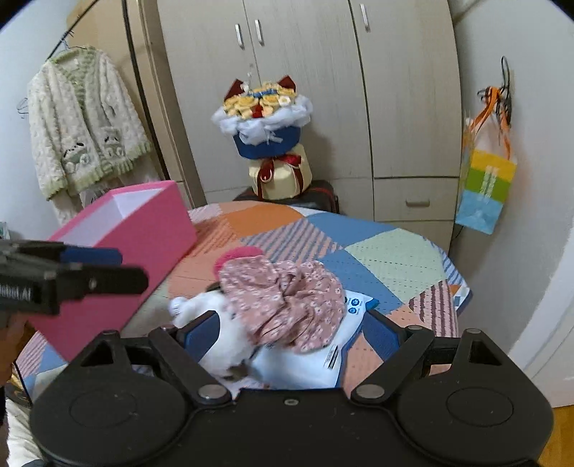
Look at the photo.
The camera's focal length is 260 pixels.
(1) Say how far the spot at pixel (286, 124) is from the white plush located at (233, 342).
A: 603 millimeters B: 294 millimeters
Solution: A
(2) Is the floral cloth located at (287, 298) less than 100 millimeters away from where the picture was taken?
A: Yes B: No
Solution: B
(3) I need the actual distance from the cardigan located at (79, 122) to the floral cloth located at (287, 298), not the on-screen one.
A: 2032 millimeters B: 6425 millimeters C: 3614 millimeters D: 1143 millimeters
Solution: D
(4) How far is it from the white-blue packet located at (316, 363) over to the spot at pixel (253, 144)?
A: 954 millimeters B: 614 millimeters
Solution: B
